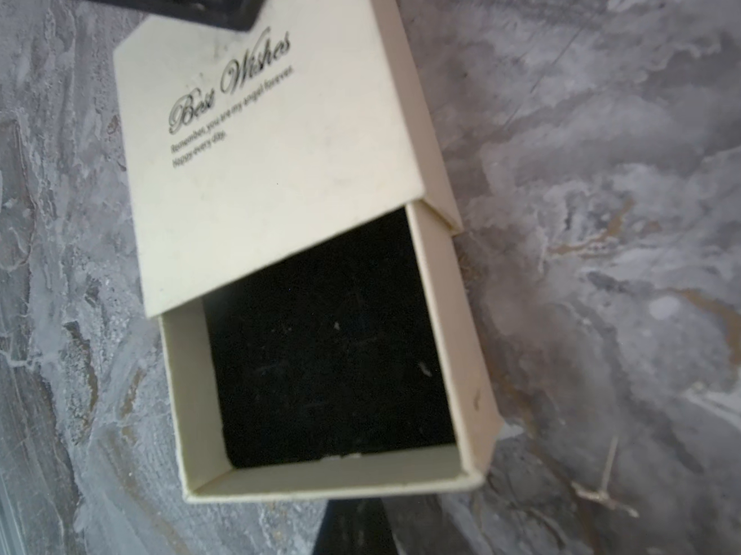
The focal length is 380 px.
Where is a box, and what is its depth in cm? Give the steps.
Pixel: (297, 219)
Endpoints: (254, 26), (350, 496)
Span in the image = √((350 - 254)² + (496 - 26)²) = 480 px
Actual span ≈ 10.2 cm
Depth = focal length × actual span / span in the image = 380 × 10.2 / 480 = 8.1 cm
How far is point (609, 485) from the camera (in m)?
0.08
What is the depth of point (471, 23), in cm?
10.0
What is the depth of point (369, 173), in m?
0.08
